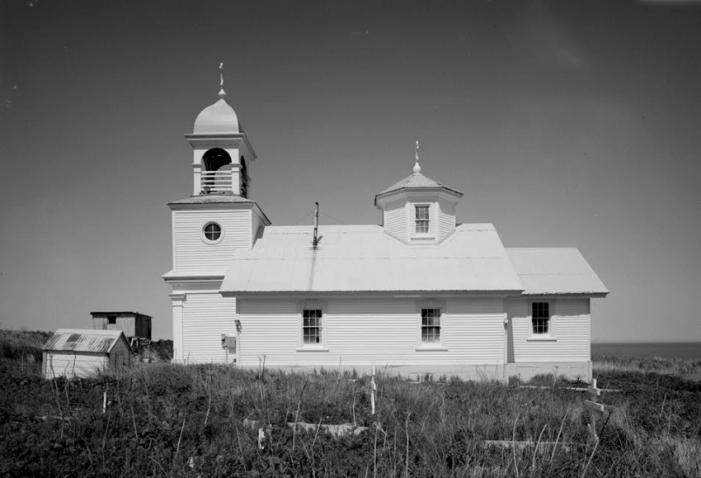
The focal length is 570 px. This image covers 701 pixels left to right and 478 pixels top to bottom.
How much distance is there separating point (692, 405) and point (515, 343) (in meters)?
8.91

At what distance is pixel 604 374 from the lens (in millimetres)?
23828

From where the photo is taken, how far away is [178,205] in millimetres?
25047

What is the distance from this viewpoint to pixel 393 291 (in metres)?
21.9

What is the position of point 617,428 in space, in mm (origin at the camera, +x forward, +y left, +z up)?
(9742, -4520, -3200)

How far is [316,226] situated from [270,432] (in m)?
17.4

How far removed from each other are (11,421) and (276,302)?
12.7 meters

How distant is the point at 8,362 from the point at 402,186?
16480 mm

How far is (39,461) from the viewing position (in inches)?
315

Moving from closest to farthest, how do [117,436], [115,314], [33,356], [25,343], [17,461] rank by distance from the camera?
[17,461]
[117,436]
[33,356]
[25,343]
[115,314]

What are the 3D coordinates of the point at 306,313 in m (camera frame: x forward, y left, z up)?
(22.61, 1.73, -2.92)

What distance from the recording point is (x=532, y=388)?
1616 centimetres

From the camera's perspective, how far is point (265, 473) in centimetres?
730

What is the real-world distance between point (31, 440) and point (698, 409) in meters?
14.5

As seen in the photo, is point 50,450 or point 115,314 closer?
point 50,450

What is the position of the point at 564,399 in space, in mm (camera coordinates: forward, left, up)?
(14750, -5490, -4104)

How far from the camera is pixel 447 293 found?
21969 mm

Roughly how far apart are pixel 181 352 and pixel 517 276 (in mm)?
14089

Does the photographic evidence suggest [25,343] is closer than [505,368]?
No

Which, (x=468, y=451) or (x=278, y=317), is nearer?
(x=468, y=451)

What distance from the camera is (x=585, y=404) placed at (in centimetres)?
1114

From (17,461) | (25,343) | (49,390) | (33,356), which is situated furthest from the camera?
(25,343)

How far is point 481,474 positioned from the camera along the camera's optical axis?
6.88 metres
